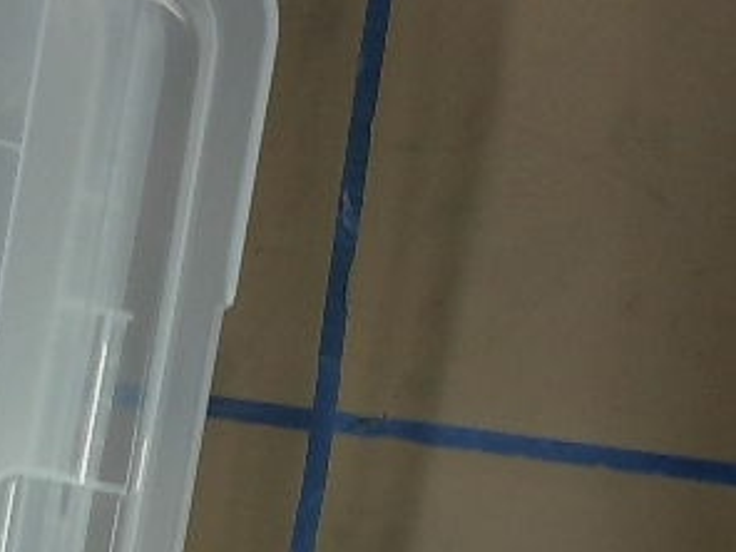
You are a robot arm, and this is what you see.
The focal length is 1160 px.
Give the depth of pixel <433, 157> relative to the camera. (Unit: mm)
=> 498
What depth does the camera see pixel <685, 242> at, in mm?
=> 515
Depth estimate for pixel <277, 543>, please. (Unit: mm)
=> 479
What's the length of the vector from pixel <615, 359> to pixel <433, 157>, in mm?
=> 116
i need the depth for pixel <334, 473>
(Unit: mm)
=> 485
